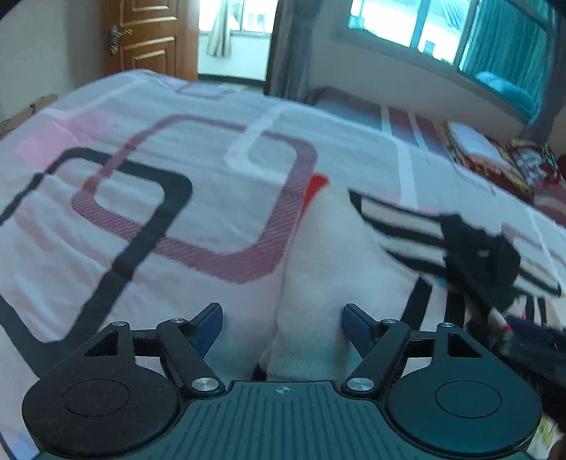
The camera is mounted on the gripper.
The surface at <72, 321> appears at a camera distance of 5.5in.
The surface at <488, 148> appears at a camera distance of 41.9in.
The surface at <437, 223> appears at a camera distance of 10.3in.
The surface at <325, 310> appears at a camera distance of 6.1in.
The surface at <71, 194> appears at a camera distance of 8.2in.
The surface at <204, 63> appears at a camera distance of 106.9in.
